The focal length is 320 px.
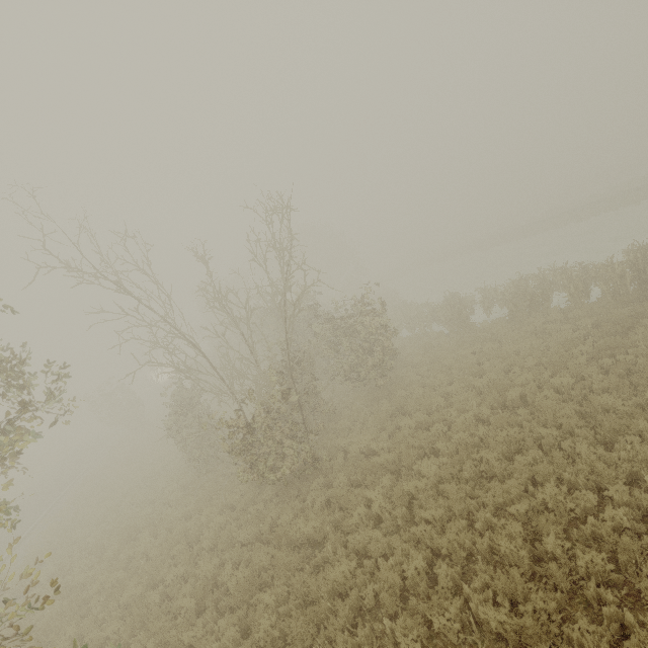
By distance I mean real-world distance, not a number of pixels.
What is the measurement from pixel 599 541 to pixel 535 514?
1.40 meters

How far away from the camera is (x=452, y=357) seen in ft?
52.2

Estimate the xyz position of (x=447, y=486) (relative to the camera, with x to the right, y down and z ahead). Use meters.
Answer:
(3.00, 3.97, 7.91)

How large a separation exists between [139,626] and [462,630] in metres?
8.28

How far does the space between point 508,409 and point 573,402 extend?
1881 mm

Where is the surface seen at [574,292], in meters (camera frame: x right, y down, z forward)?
(11.24, -1.43, 14.53)

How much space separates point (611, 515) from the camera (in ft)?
19.6

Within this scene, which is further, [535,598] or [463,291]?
[463,291]

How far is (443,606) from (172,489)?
42.9ft

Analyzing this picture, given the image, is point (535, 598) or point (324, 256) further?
point (324, 256)

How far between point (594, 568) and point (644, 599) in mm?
647

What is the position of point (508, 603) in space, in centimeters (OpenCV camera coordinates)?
(304, 461, 534)

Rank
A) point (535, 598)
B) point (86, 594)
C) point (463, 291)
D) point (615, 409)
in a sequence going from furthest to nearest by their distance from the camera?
point (463, 291), point (86, 594), point (615, 409), point (535, 598)

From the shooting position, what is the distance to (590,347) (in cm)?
1105

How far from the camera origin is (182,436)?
15.7m

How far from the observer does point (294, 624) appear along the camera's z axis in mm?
6461

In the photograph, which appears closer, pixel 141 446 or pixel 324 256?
pixel 141 446

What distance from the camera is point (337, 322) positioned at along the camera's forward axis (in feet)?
50.4

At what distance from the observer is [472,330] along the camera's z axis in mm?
18234

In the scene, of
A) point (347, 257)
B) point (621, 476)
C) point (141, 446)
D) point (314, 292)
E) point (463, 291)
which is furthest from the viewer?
point (347, 257)
